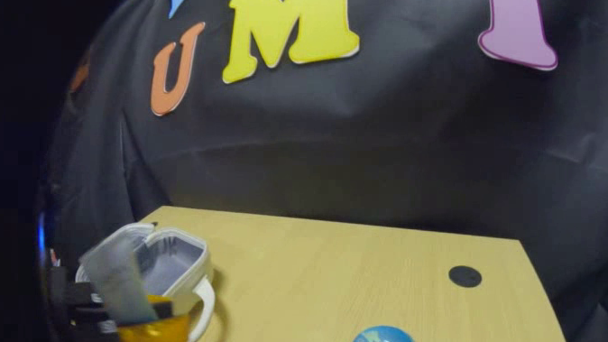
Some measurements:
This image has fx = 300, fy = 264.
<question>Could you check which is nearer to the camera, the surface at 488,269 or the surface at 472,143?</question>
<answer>The surface at 488,269</answer>
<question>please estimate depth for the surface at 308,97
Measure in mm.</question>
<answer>Roughly 617mm</answer>
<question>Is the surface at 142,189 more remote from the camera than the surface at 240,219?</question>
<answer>Yes</answer>
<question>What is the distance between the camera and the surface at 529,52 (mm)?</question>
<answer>Roughly 430mm</answer>
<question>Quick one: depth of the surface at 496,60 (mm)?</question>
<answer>Roughly 462mm</answer>
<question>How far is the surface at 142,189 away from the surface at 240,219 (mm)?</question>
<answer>Roughly 415mm</answer>
